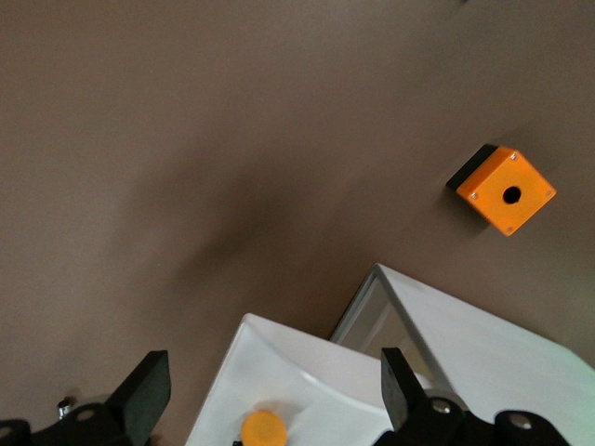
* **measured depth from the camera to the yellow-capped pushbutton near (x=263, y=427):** 291 mm
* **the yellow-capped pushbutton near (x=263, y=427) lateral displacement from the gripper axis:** Left 17 mm
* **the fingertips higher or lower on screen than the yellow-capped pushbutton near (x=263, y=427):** Higher
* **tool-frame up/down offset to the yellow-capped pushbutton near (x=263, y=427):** Down 120 mm
